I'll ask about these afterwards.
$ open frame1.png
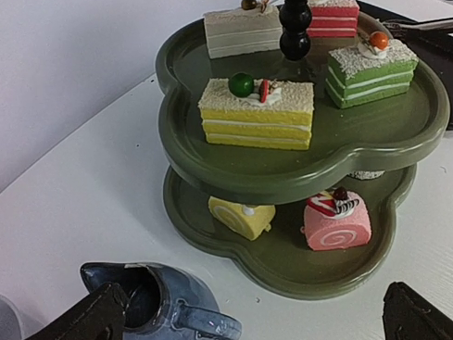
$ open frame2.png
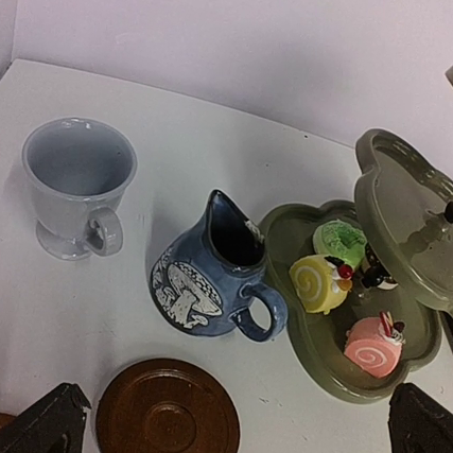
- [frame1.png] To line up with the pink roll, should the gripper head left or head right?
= right
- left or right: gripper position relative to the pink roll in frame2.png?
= left
